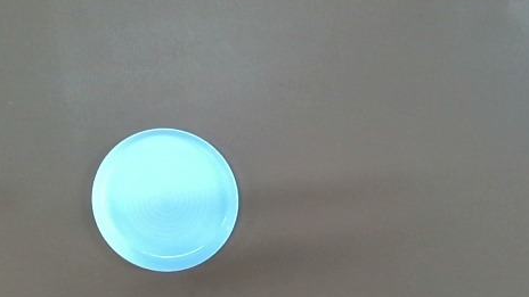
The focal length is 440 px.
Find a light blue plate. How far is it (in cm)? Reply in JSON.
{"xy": [163, 191], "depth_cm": 56.9}
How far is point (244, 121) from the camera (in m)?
0.56
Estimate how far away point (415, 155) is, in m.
0.57
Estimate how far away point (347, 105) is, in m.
0.55
